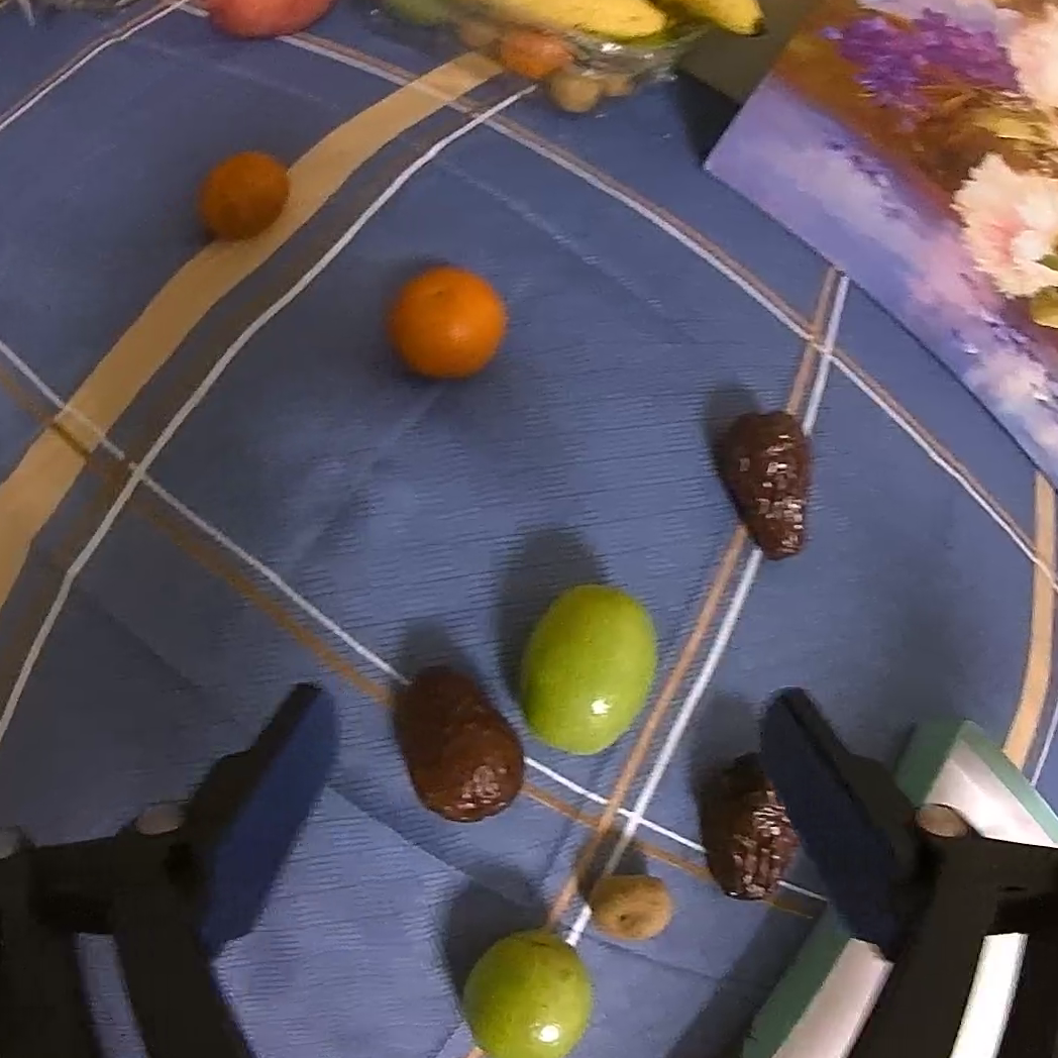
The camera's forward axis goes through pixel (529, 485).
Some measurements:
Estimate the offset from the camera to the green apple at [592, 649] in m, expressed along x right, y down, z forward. (0.014, 0.036, 0.168)
